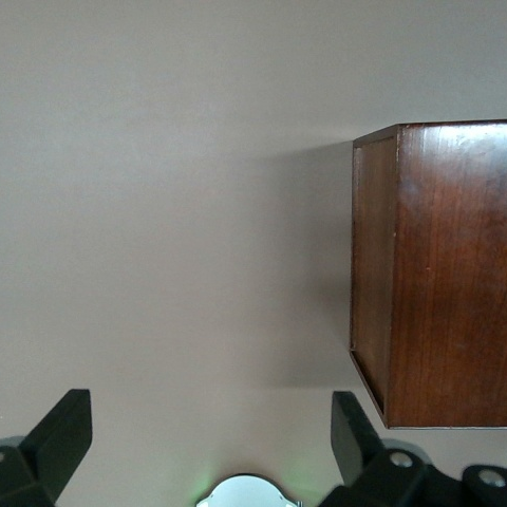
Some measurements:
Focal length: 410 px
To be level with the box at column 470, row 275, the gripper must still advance 27.5 centimeters.
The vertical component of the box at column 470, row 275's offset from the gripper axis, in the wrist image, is 2.0 centimeters up.
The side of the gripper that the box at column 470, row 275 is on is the right.
